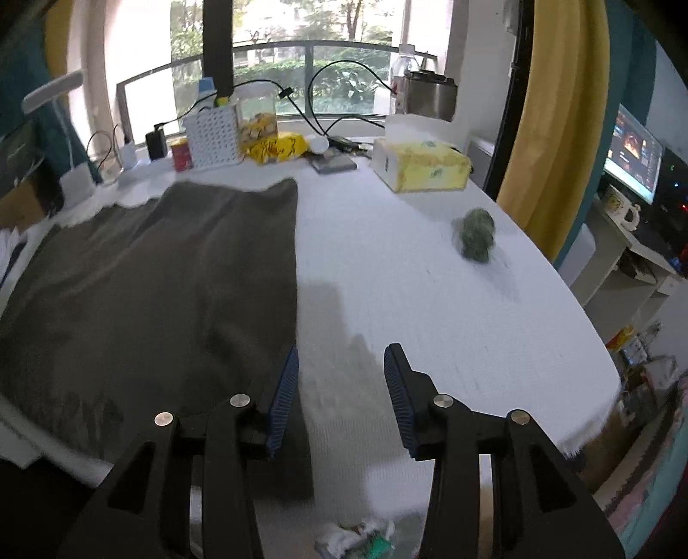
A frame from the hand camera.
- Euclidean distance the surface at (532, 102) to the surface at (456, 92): 8 inches.
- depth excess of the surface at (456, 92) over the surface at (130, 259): 3 inches.
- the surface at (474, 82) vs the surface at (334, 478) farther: The surface at (474, 82).
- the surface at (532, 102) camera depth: 13 inches.
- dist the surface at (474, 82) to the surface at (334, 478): 93 inches.
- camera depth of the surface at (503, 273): 9 inches.
